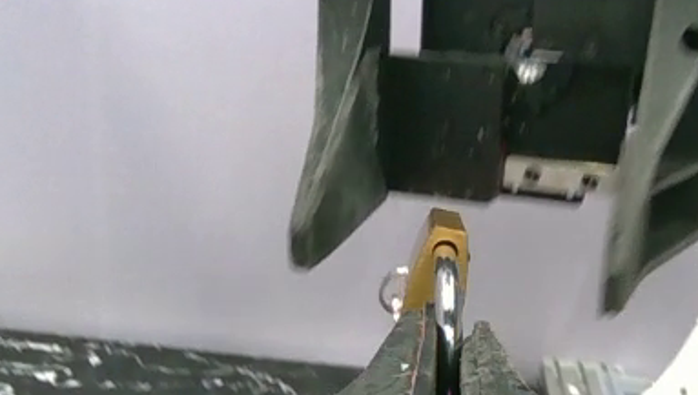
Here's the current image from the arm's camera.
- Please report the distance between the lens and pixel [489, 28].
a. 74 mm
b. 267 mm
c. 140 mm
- b
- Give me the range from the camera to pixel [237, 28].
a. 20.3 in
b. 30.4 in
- b
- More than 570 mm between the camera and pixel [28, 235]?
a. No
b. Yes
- b
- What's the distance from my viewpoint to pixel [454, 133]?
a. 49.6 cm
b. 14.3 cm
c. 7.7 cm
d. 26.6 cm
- d
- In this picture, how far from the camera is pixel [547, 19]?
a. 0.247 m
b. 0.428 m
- a
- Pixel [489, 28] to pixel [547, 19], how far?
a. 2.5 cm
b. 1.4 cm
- a
